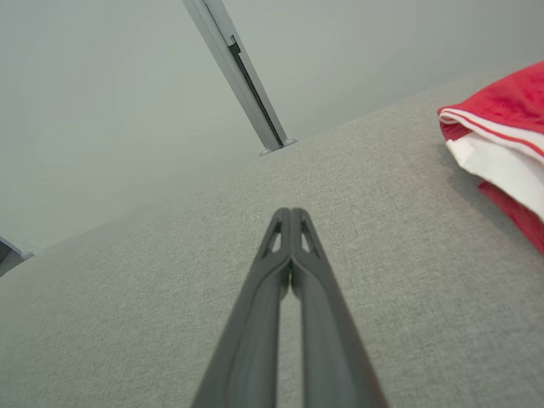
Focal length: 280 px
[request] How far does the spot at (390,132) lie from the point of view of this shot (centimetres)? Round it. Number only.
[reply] 30
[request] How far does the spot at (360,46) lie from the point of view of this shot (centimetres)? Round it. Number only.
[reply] 57
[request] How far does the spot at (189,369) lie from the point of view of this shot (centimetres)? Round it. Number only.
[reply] 19
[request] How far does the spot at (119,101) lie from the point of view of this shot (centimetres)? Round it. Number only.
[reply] 66
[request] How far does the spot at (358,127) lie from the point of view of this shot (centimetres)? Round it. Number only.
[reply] 35
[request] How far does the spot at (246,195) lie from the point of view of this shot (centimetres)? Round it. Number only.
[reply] 34
